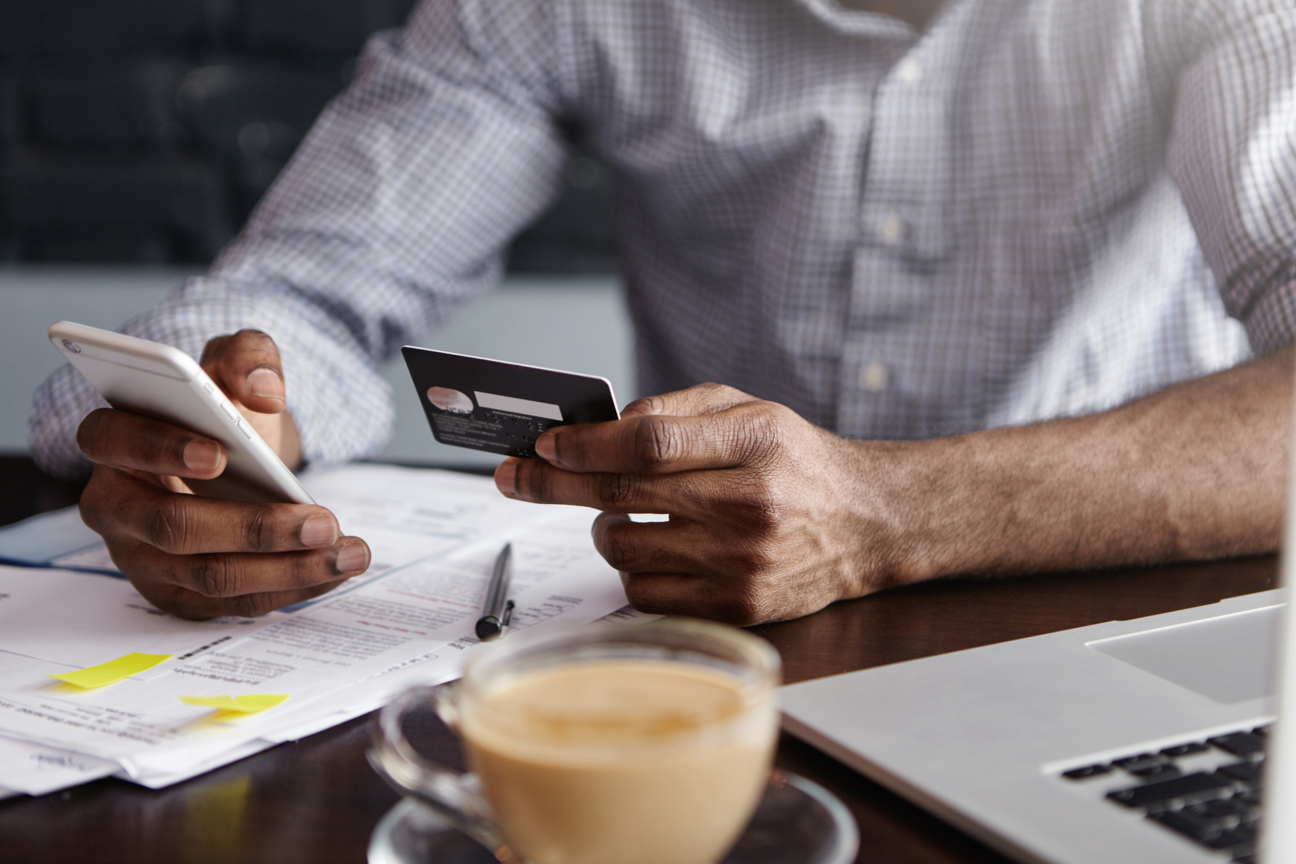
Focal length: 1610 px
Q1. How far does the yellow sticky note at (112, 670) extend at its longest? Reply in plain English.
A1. End to end, the yellow sticky note at (112, 670) spans about 0.045 metres.

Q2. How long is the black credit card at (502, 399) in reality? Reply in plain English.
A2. The object referred to as the black credit card at (502, 399) is roughly 0.079 metres long.

